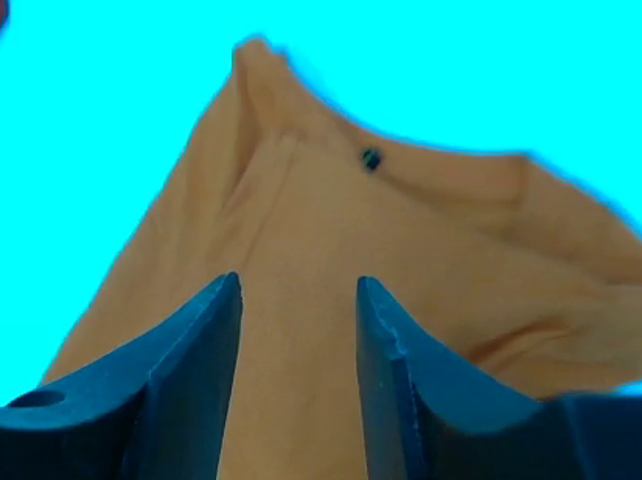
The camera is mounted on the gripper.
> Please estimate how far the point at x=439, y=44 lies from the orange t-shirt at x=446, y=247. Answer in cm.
About 10.5 cm apart.
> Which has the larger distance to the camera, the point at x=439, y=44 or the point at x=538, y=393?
The point at x=439, y=44 is the farther one.
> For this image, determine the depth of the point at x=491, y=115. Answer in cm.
Its depth is about 27.7 cm.
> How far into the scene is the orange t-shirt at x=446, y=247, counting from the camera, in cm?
Its depth is about 26.0 cm.
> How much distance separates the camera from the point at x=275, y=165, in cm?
Its depth is about 29.7 cm.
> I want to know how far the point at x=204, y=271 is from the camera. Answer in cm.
Estimated at 30.0 cm.
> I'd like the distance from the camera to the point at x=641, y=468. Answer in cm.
Roughly 3.3 cm.
